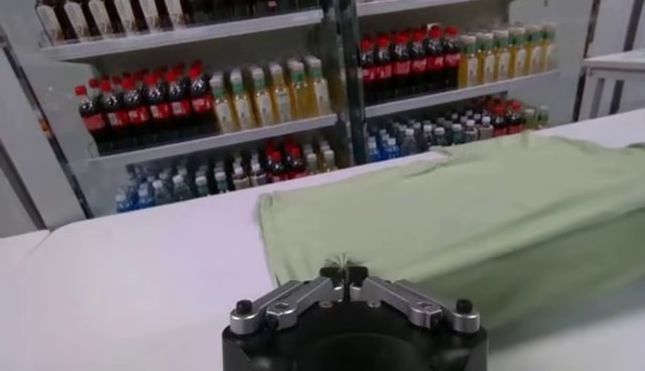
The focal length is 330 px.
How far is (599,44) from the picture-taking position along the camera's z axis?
2.077 m

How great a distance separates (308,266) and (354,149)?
3.147 ft

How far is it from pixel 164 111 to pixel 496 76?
1.297m

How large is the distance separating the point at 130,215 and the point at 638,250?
632mm

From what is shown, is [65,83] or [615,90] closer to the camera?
[65,83]

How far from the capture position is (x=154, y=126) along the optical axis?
3.871ft

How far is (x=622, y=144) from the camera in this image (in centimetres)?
54.1

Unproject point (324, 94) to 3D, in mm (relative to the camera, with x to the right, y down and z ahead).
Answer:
(5, -361, 1245)

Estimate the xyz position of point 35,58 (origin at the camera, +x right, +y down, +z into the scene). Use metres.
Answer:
(-0.879, -0.404, 1.010)

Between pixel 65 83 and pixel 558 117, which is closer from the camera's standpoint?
pixel 65 83

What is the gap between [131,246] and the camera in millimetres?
448

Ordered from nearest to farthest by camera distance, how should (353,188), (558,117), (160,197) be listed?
(353,188) → (160,197) → (558,117)

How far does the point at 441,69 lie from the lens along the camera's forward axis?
1306mm

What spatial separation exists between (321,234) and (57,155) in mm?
1092

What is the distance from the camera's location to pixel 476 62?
51.92 inches

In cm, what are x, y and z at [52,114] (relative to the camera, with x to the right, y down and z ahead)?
(-85.3, -24.2, 104.1)

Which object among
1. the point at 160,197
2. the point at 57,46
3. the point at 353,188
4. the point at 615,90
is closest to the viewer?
the point at 353,188

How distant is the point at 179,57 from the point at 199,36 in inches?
11.29

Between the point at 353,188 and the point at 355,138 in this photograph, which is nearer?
the point at 353,188

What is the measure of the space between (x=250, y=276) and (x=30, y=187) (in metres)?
2.011

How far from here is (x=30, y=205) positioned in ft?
5.811

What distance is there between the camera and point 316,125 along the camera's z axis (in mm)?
1264

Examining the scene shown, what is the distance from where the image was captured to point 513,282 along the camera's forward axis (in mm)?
255
